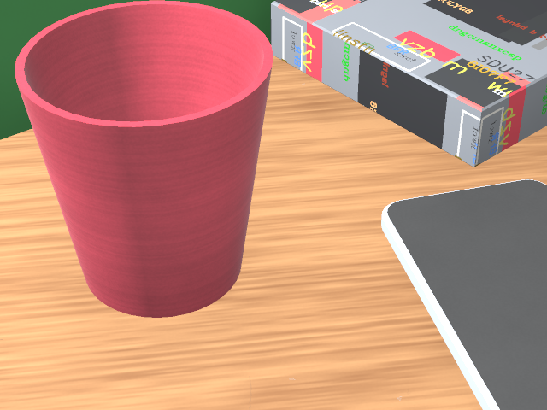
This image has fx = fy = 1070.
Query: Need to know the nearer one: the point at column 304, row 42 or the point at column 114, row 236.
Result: The point at column 114, row 236
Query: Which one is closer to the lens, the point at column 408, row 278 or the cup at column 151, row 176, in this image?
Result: The cup at column 151, row 176
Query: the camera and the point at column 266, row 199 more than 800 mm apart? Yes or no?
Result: No
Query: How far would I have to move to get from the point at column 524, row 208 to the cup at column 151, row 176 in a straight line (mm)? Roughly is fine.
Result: 159 mm
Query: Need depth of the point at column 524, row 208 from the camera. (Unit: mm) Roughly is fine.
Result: 414 mm
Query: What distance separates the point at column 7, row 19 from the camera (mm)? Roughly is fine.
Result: 443 mm
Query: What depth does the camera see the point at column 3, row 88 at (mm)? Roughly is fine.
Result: 459 mm
